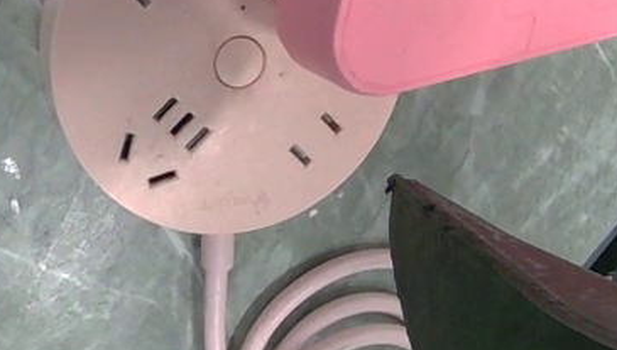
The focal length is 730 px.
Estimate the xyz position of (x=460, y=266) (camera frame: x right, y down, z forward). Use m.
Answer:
(0.022, 0.013, 0.112)

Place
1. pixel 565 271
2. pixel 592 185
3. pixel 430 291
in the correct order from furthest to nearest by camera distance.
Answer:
pixel 592 185 → pixel 430 291 → pixel 565 271

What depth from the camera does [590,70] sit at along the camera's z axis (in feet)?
0.927

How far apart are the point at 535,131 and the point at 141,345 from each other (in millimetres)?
162

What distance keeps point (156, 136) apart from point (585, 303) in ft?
0.413

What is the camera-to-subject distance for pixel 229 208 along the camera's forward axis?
20.8cm

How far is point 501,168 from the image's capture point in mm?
282

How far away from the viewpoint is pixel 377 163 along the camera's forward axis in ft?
0.850

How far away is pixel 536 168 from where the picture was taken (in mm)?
290

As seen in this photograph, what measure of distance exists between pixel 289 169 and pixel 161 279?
6.4 cm

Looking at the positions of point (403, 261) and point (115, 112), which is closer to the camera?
point (403, 261)

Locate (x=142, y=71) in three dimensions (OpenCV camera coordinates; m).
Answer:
(-0.043, -0.026, 0.182)

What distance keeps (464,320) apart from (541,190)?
0.638ft

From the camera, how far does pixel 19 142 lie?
20.5cm

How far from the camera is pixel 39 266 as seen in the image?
222mm

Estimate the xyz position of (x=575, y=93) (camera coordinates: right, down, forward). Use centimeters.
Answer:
(9.7, -3.1, 28.4)

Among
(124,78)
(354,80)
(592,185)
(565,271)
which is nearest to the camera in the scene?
(565,271)

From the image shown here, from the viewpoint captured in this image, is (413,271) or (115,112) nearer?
(413,271)

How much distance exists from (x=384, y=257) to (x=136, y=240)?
92 mm

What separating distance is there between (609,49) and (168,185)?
178mm

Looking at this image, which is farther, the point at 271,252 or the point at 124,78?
the point at 271,252

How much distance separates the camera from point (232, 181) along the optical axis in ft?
0.673

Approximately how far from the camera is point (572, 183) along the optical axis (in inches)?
11.81
